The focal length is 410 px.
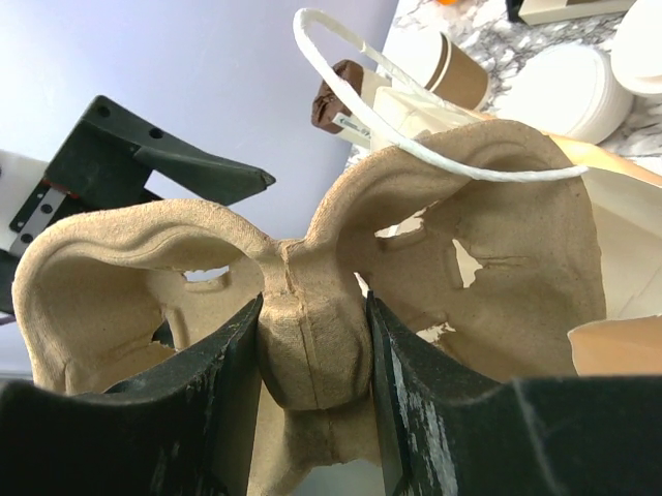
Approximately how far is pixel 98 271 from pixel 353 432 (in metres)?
0.102

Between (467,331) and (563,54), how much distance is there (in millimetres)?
339

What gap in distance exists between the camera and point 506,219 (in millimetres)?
148

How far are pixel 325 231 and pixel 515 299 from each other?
3.48 inches

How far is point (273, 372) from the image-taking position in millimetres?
120

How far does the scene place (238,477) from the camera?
0.100m

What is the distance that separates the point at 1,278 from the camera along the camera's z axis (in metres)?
0.207

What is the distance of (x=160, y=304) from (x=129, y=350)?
0.068 ft

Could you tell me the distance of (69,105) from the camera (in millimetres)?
637

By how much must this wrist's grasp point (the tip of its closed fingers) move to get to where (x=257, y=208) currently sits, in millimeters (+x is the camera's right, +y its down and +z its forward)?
(-146, -103, 660)

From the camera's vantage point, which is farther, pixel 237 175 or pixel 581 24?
pixel 581 24

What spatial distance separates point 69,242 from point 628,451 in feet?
0.470

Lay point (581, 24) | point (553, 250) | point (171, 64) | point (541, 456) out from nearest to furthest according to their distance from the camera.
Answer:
1. point (541, 456)
2. point (553, 250)
3. point (581, 24)
4. point (171, 64)

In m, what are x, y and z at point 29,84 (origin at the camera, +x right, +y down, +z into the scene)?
(-0.462, -0.252, 0.609)

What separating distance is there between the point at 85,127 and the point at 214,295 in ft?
0.535

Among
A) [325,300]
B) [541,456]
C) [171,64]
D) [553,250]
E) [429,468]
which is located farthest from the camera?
[171,64]

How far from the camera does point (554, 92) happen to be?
0.385m

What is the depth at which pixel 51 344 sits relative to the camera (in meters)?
0.134

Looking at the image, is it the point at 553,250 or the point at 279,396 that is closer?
the point at 279,396

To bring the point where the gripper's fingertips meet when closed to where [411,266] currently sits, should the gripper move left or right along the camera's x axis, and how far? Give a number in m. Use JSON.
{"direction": "right", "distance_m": 0.037}

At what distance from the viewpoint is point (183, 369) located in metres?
0.081

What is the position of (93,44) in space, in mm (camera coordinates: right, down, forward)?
(-375, -321, 626)

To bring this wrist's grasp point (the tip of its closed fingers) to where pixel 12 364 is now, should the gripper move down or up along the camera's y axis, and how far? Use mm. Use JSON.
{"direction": "down", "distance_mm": 173}

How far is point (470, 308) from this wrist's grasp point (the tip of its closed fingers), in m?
0.064

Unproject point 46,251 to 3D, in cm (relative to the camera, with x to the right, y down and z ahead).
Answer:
(-9.0, 0.0, 12.6)

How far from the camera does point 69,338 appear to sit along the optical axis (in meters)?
0.139

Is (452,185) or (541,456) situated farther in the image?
(452,185)
